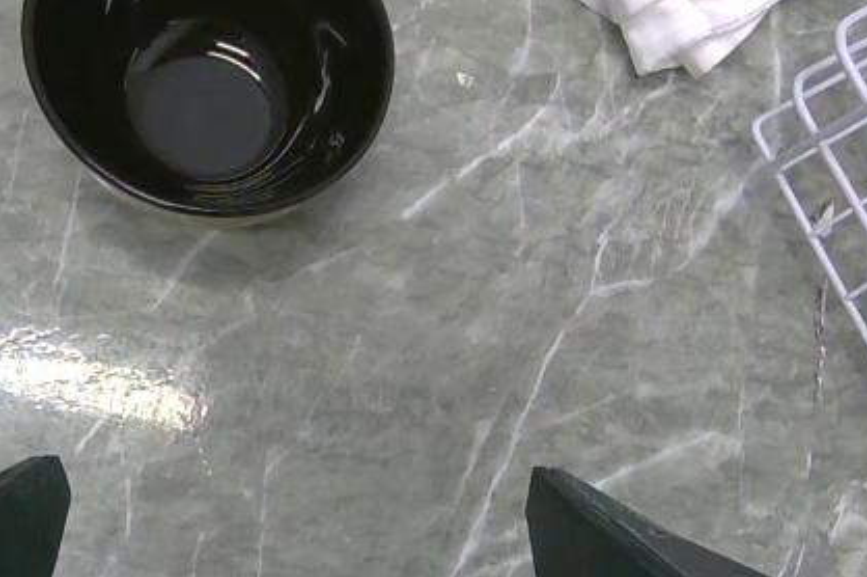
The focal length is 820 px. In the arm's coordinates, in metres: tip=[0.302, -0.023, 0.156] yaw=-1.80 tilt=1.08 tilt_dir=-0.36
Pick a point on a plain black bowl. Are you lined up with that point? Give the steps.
Plain black bowl: at (208, 38)
Where the gripper would land if it went straight down: (218, 507)
Error right in the image ≈ -0.012 m
Error up in the image ≈ 0.168 m
Image right, in the arm's axes = (cos(yaw), sin(yaw)) = (cos(-1.80), sin(-1.80)) = (-0.227, -0.974)
Image up, in the arm's axes = (-sin(yaw), cos(yaw)) = (0.974, -0.227)
Move = error right × image right + error up × image up = -0.012 × (-0.227, -0.974) + 0.168 × (0.974, -0.227) = (0.166, -0.026) m
New position = tip + move = (0.302, -0.023) + (0.166, -0.026) = (0.468, -0.049) m
Length of the move = √(0.166² + (-0.026)²) = 0.168 m
Lined up (within 0.02 m)? 0.168 ≥ 0.02, so no
